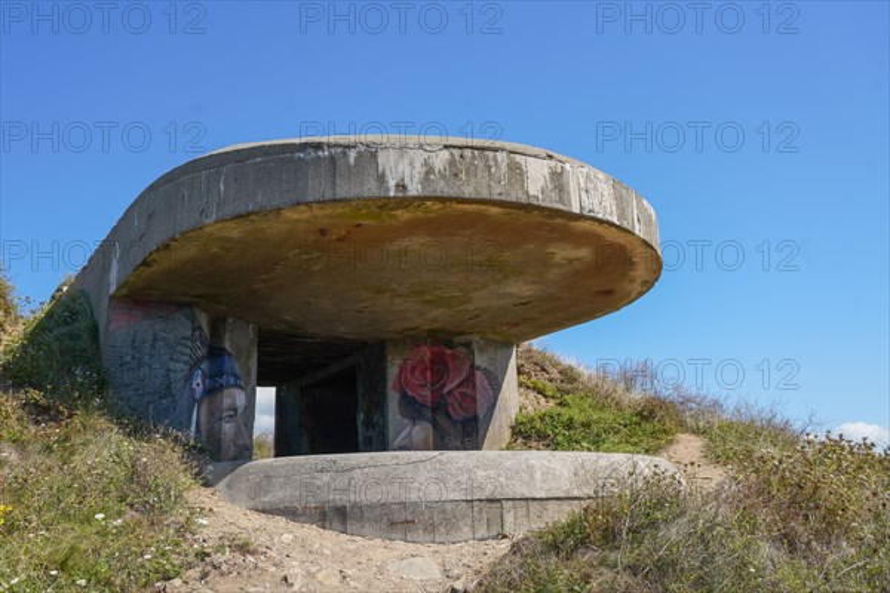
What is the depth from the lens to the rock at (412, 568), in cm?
594.1
